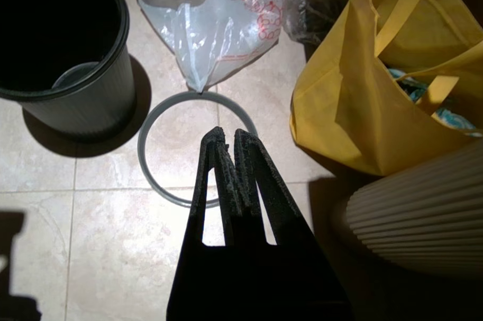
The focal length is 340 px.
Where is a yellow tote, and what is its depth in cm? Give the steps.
Position in the image: (408, 29)
Edge pixels: (345, 164), (477, 24)
Size in the image = √((477 - 345)² + (164 - 24)²) = 192 px
Physical size ≈ 28.4 cm
Depth = focal length × physical size / size in the image = 340 × 28.4 / 192 = 50.3 cm
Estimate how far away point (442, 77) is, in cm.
43.0
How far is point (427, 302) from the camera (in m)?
0.636
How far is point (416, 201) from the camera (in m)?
0.441
